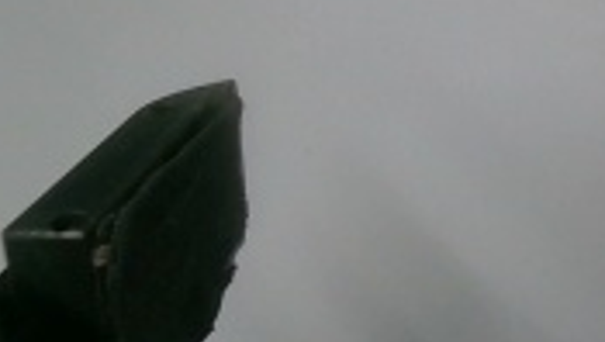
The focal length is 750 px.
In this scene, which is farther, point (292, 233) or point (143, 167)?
point (292, 233)

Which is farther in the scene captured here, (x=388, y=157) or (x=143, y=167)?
(x=388, y=157)

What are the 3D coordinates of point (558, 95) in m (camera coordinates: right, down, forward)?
(0.063, -0.019, 0.179)

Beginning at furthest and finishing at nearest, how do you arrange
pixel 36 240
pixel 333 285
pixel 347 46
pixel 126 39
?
pixel 126 39 > pixel 347 46 > pixel 333 285 > pixel 36 240

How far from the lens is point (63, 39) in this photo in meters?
0.24

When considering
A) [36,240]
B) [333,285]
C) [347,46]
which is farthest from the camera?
[347,46]

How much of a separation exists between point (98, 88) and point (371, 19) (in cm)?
8.0

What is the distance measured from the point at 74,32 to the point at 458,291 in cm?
15.1

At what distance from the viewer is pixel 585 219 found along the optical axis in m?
0.16

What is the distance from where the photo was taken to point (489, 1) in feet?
0.67

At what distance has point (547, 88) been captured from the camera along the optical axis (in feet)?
0.59

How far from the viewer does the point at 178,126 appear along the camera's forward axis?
78 mm

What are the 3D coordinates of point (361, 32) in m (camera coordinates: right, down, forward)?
(0.017, -0.039, 0.211)

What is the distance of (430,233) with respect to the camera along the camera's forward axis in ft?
0.55

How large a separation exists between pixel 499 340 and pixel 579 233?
29 mm

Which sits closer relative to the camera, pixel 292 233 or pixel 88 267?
pixel 88 267

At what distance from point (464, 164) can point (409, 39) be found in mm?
46

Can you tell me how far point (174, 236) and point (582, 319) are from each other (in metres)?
0.10

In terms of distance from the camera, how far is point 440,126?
0.18 metres

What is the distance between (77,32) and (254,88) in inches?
2.72

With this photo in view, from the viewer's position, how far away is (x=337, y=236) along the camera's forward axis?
0.572 feet

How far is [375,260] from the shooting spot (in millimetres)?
168

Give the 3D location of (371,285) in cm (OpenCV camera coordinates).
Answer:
(1.5, 2.4, 16.5)
